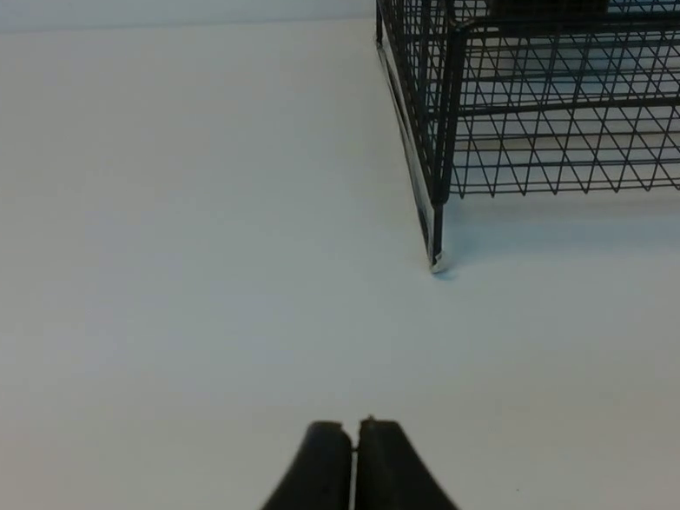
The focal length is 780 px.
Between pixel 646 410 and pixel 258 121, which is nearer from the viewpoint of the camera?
pixel 646 410

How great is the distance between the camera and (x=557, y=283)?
14.01 inches

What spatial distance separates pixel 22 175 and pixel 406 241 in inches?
8.24

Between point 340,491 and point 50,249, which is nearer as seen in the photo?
point 340,491

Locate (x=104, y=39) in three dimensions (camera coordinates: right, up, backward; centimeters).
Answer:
(-16.1, 14.7, -54.3)

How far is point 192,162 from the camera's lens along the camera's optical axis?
432 mm

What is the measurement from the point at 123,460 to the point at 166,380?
3.9cm

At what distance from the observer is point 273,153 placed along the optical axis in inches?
17.23

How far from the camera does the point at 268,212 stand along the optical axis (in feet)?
1.303

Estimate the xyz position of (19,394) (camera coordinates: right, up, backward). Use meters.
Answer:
(-0.126, -0.055, -0.308)

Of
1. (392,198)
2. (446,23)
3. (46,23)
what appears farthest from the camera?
(46,23)

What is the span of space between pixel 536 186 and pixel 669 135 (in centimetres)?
9.0

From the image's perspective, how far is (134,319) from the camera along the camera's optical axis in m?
0.340

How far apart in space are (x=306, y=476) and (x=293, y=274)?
26.9 cm

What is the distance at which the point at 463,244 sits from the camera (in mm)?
377

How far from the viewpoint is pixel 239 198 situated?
15.98 inches

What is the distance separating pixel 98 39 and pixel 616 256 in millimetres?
372

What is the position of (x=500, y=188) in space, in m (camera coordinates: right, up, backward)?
(0.084, 0.035, -0.410)

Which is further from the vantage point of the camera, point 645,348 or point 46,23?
point 46,23

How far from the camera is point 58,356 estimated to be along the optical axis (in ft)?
1.062

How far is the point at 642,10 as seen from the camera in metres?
0.537

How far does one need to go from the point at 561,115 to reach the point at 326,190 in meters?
0.156

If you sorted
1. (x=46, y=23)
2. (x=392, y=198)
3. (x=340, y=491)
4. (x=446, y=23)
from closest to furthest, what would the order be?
(x=340, y=491) → (x=446, y=23) → (x=392, y=198) → (x=46, y=23)
